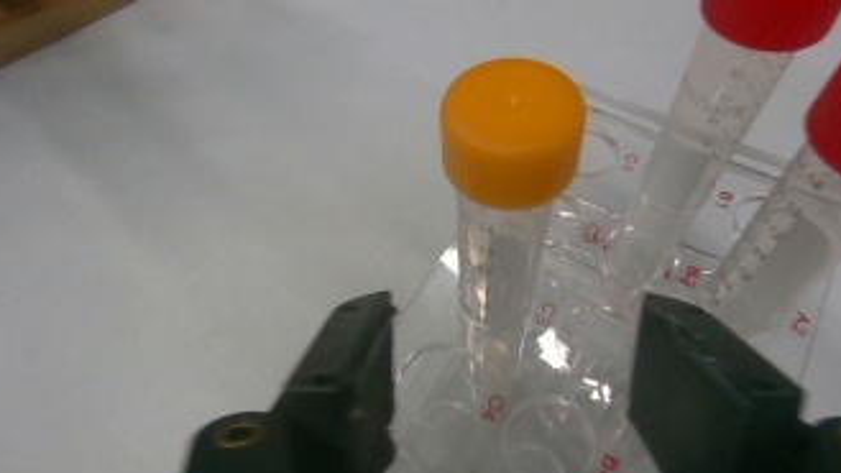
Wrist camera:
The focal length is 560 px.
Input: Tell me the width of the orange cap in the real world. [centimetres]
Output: 1.9
